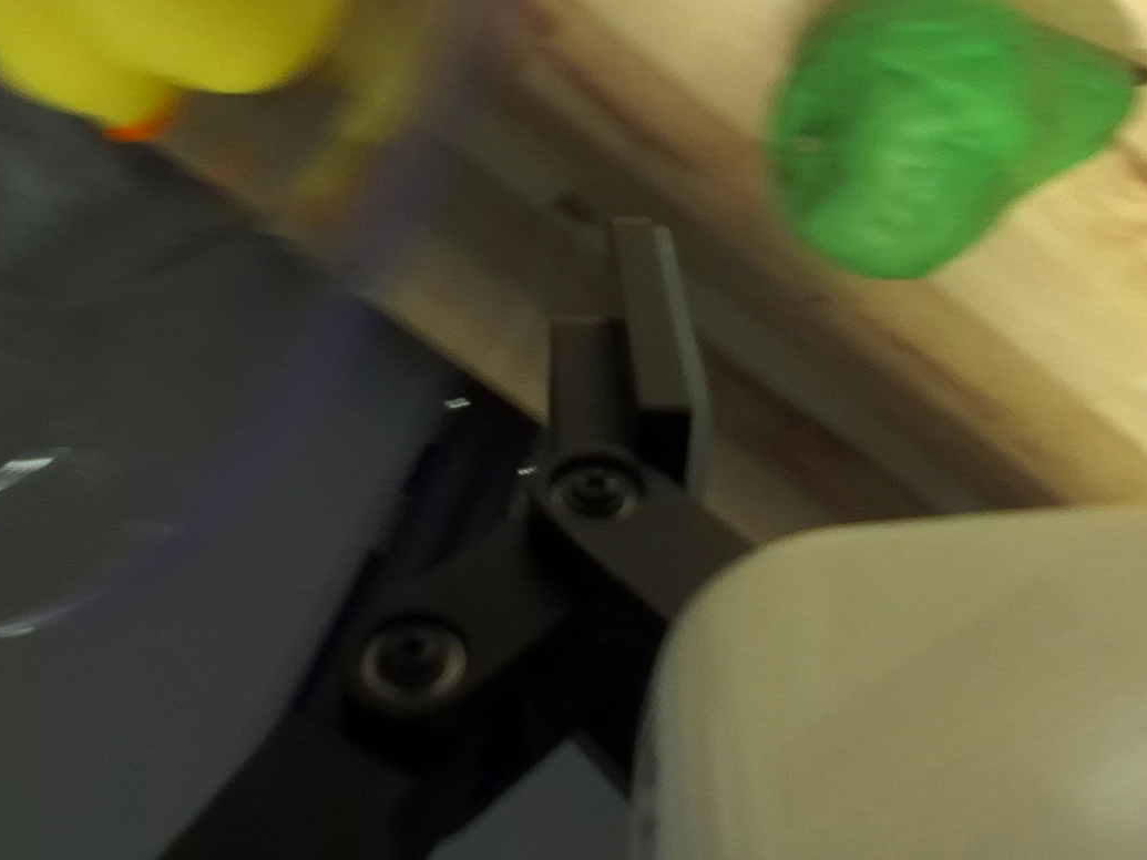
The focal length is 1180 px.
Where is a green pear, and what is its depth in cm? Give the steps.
Pixel: (929, 128)
Edges: (790, 67), (1035, 188)
Apparent size = √((1035 − 790)² + (188 − 67)²) = 273 px
Actual size ≈ 6.4 cm
Distance from the camera = focal length × actual size / apparent size = 1180 × 6.4 / 273 = 27.7 cm
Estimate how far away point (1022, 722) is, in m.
0.065
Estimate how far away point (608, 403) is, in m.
0.120
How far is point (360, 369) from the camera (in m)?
0.458
